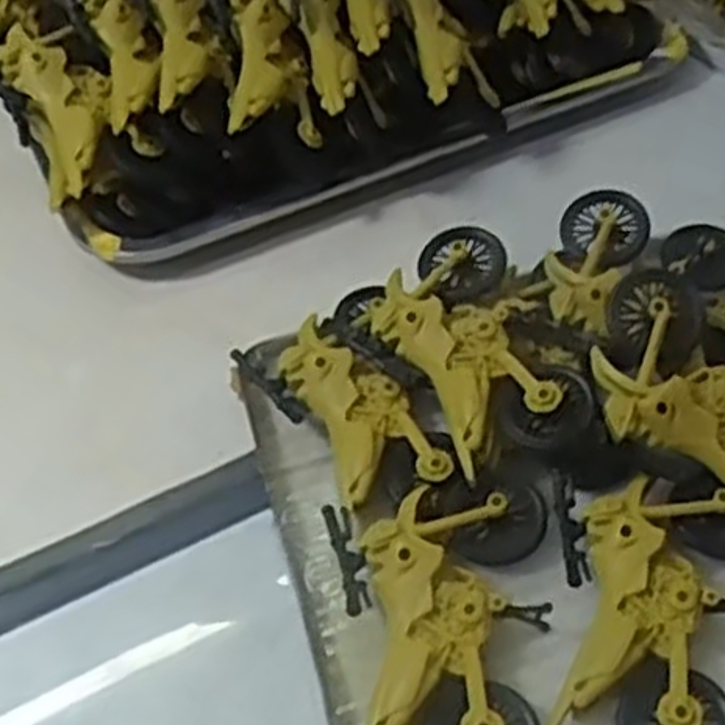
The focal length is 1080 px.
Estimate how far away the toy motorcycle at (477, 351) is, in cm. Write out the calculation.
Edges: (450, 253), (555, 412)
Real span ≈ 7.9 cm
Span in pixels = √((555 - 450)² + (412 - 253)²) = 191 px
Depth = focal length · real span / span in pixels = 1080 · 7.9 / 191 = 44.7 cm
